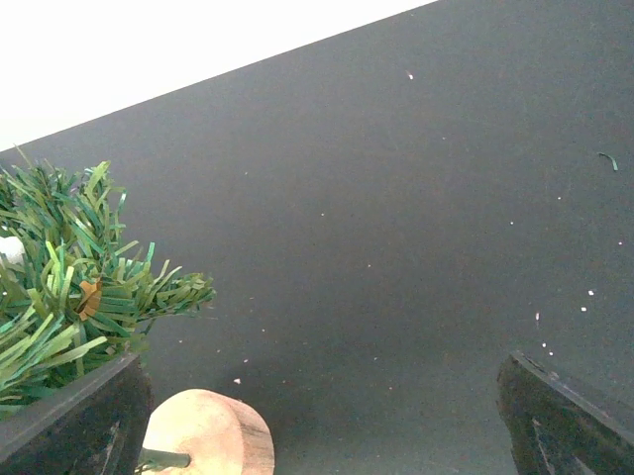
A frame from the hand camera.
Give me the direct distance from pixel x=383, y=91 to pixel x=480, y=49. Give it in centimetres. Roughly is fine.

12 centimeters.

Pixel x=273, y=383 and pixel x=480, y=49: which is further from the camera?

Pixel x=480, y=49.

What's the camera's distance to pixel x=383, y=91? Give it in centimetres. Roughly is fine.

46 centimeters.

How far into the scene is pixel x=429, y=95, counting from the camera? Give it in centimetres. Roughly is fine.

43 centimeters.

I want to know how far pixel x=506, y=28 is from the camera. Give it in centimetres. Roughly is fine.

44 centimeters.

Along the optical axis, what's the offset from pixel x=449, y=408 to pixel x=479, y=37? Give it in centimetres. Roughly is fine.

18 centimeters.

